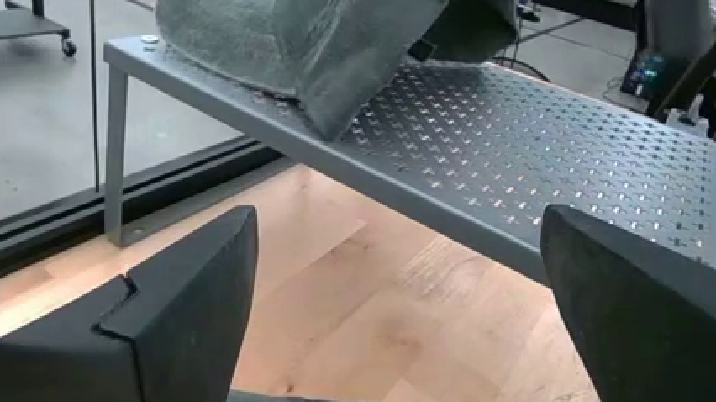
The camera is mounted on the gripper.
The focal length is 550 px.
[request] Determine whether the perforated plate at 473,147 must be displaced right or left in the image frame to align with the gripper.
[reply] left
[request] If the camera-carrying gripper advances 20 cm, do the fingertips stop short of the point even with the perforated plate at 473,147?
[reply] no
